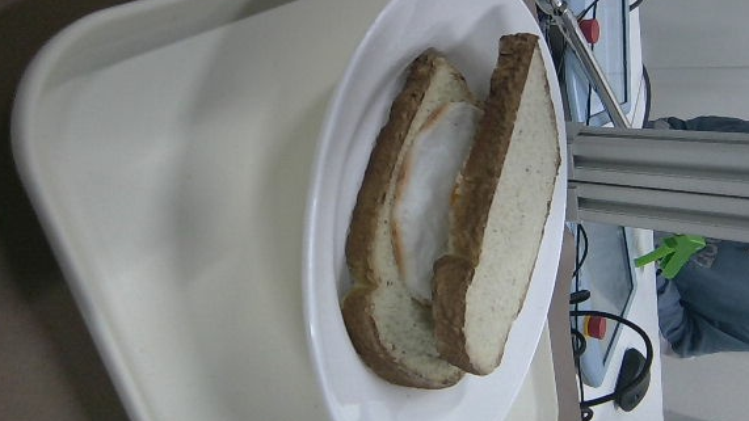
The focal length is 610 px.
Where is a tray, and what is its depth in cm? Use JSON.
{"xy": [168, 114], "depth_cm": 18.7}
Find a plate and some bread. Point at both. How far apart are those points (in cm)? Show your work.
Plate: pixel (457, 9), depth ≈ 27.4 cm
Bread: pixel (506, 180), depth ≈ 25.8 cm
Offset in the image plane ≈ 7.8 cm
Depth offset = 27.4 - 25.8 = 1.6 cm
Distance = √(offset in the image plane² + depth offset²) = √(7.8² + 1.6²) = 8.0 cm
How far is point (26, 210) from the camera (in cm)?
15.6
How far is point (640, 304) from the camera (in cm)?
104.1
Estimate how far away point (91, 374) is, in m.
0.172
